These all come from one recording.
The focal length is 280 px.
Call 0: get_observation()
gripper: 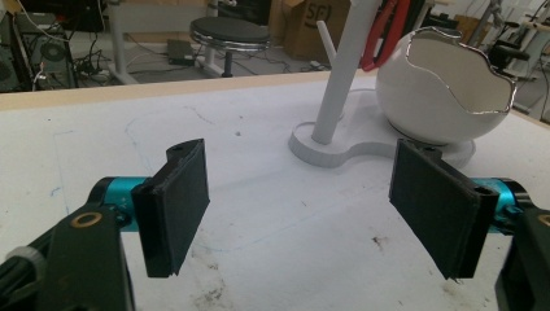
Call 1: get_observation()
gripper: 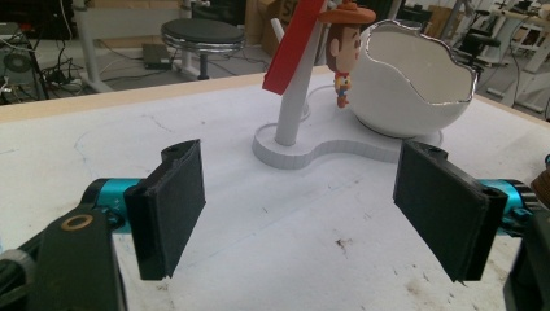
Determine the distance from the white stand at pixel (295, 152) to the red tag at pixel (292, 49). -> Approximately 3.5 inches.
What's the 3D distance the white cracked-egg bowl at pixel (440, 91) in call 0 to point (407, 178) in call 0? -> Approximately 7.8 inches.
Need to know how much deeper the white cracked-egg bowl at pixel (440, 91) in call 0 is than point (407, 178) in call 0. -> Approximately 6.1 inches.
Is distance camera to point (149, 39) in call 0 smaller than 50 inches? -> No.
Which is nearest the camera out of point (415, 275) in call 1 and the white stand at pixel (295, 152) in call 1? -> Point (415, 275) in call 1.
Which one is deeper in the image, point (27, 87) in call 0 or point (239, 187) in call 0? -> Point (27, 87) in call 0.
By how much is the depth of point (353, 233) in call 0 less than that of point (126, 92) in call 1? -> 5.0 inches.
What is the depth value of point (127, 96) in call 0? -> Approximately 12.0 inches.
